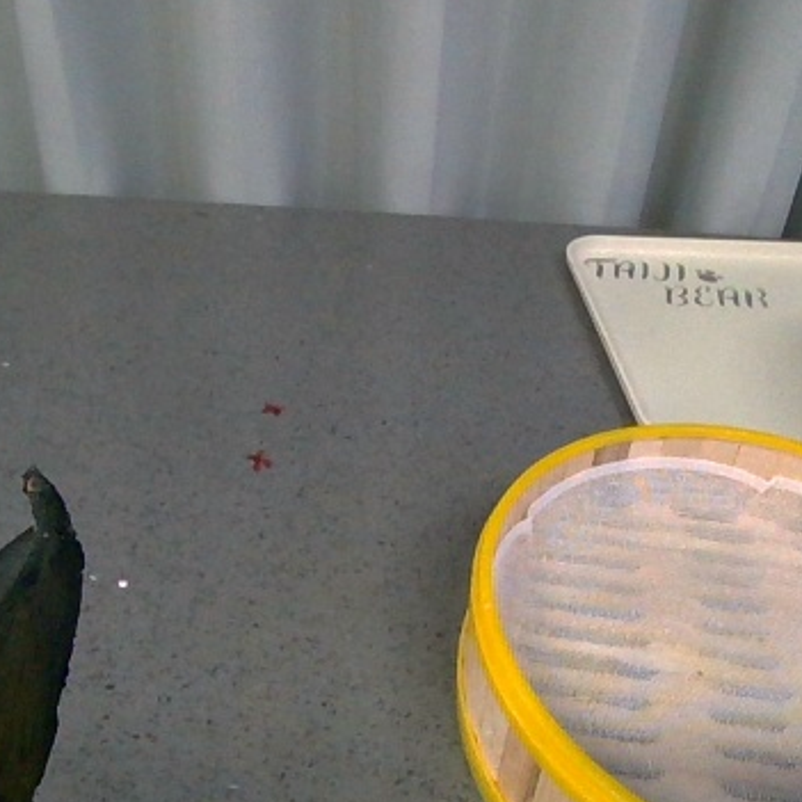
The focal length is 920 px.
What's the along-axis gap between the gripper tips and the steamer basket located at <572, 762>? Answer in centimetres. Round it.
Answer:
around 10 cm
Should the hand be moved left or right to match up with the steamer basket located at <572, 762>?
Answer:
right
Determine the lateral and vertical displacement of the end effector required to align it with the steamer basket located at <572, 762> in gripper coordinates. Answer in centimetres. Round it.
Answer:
right by 5 cm, then down by 17 cm
